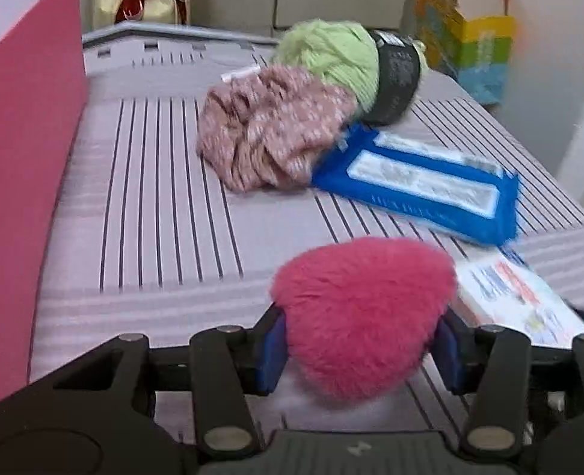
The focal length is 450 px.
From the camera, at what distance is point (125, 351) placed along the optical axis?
0.09 metres

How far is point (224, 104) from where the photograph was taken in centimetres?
28.3

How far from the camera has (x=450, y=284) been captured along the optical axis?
5.52 inches

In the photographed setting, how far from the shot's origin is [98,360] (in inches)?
3.58

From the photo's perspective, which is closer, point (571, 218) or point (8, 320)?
point (8, 320)

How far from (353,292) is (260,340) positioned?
0.03m

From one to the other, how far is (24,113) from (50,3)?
83 mm

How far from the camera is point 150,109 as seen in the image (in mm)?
340

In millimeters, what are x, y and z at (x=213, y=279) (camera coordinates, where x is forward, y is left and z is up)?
(223, 39, -21)

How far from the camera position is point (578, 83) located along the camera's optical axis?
56.8 cm

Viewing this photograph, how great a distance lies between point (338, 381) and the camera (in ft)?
0.44

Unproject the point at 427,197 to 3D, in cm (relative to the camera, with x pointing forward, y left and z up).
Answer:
(25.8, -8.0, 2.3)

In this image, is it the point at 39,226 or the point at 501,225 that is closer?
the point at 39,226

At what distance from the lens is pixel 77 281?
0.21m

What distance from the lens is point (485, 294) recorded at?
17.5 cm

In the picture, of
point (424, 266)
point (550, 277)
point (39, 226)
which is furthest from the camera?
point (550, 277)

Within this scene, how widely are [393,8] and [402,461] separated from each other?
3.962ft

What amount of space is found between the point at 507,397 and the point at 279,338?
7.3cm

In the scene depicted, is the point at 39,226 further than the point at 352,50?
No

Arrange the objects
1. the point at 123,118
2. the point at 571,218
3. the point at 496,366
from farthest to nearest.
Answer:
the point at 123,118, the point at 571,218, the point at 496,366

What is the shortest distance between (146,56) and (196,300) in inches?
12.66

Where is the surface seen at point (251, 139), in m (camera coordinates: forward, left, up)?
(0.259, 0.025, 0.057)

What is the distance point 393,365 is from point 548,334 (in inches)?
3.06
